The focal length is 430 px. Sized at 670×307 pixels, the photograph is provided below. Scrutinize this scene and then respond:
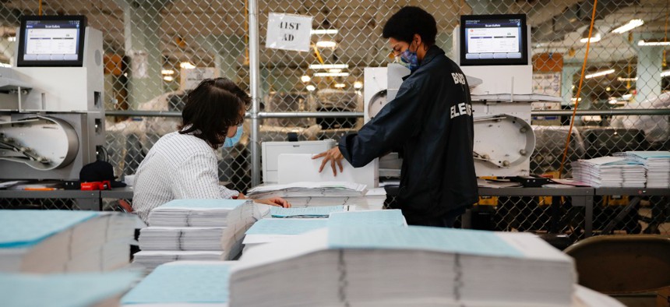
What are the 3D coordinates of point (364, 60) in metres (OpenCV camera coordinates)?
(1.07, -3.40, 15.66)

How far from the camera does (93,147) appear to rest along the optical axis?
9.70ft

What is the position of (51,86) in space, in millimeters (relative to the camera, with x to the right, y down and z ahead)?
(-1949, -464, 2949)

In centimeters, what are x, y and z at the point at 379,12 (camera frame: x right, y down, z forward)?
(83, -267, 809)

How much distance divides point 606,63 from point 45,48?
46.1 feet

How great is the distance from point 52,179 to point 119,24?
8.39 metres

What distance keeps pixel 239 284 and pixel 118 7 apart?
9015mm

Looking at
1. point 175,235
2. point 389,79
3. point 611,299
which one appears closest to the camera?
point 611,299

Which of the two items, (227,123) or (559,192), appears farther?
(559,192)

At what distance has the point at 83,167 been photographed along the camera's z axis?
9.07 ft

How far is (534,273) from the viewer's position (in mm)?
609

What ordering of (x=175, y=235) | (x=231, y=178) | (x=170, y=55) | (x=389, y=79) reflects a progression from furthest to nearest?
(x=170, y=55) → (x=231, y=178) → (x=389, y=79) → (x=175, y=235)

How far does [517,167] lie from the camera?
2826 millimetres

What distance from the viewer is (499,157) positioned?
9.21 ft

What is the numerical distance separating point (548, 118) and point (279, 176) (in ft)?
8.04

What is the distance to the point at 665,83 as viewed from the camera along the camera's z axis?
945 centimetres

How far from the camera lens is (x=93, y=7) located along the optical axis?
866 cm

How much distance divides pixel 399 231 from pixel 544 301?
0.23 metres

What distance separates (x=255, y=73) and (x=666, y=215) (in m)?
3.79

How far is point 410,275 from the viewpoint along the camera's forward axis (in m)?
0.62

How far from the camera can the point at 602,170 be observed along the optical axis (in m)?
2.67

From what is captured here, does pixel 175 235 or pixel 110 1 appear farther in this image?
pixel 110 1

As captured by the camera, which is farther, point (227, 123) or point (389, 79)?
point (389, 79)
